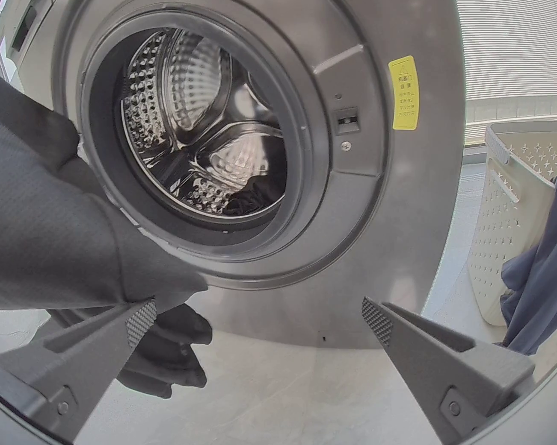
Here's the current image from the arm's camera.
Which has the larger distance to the camera, the surface at x=114, y=54 or the surface at x=400, y=335?
[A] the surface at x=400, y=335 [B] the surface at x=114, y=54
Answer: [B] the surface at x=114, y=54
Give me the range from the camera to the surface at x=202, y=217.
[A] 1508 mm [B] 751 mm [C] 186 mm [D] 374 mm
Answer: [D] 374 mm
Tell me how far into the scene the surface at x=322, y=207 sits, measured from the camera.
[A] 486 mm [B] 229 mm
Answer: [B] 229 mm
